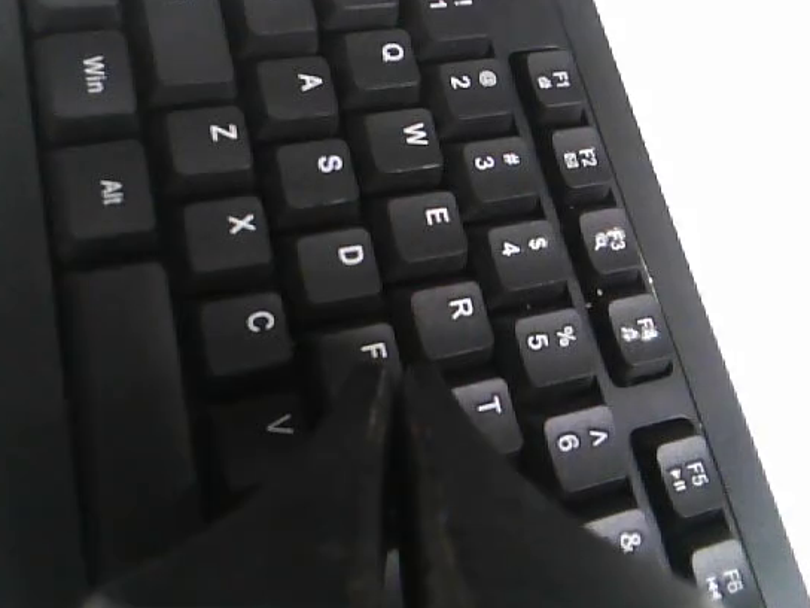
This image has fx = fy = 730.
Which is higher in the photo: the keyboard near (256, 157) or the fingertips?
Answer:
The keyboard near (256, 157).
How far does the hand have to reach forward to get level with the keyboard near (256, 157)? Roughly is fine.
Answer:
Approx. 0.04 metres.
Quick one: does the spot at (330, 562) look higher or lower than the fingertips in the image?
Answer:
Lower.
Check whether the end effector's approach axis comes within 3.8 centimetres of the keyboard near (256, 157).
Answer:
No.
